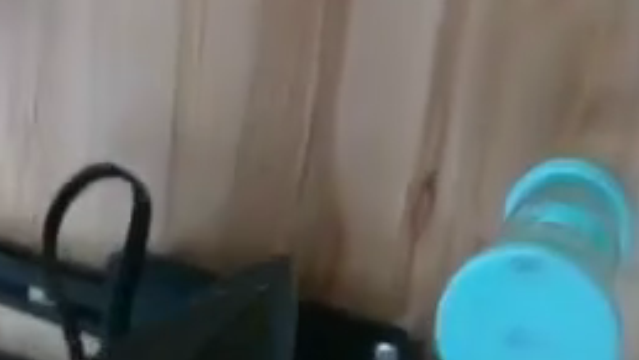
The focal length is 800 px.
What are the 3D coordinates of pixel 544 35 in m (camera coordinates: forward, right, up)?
(0.257, 0.075, 0.048)

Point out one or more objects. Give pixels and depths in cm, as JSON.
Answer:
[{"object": "teal cap", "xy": [531, 314], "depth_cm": 17.9}]

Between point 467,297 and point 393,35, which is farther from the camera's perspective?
point 393,35

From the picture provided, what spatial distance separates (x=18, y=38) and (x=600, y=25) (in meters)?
0.232

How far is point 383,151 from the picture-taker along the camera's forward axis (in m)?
0.290

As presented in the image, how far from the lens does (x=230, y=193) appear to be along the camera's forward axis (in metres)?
0.321

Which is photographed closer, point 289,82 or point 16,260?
point 289,82

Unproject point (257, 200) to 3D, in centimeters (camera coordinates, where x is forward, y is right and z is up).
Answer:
(31.6, -2.3, -0.8)

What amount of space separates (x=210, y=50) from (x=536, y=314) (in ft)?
0.580

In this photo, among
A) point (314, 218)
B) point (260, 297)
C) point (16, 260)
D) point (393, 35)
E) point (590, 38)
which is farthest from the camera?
point (16, 260)

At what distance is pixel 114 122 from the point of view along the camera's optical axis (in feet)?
1.097

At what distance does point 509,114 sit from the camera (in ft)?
0.881

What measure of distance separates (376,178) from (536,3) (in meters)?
0.086

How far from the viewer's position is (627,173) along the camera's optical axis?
10.11 inches

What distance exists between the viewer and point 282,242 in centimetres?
31.7

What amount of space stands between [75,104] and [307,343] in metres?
0.138

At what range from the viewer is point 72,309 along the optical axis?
341 mm

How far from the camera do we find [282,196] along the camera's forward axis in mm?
312
